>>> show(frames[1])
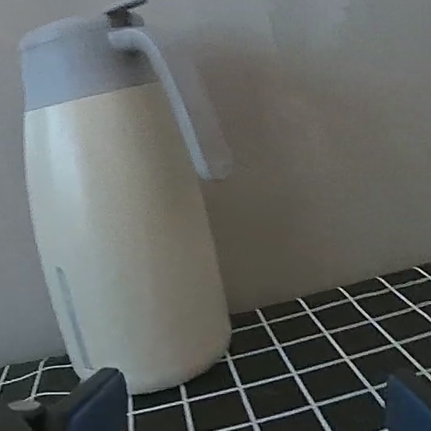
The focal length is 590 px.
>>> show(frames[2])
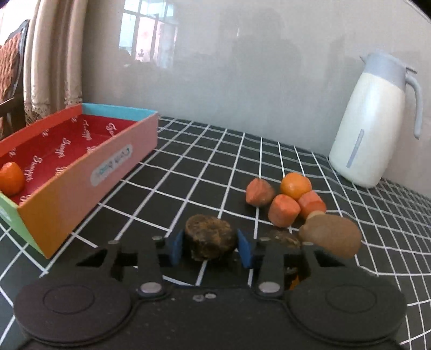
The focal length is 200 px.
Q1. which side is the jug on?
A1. right

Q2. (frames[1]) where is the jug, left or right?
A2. left

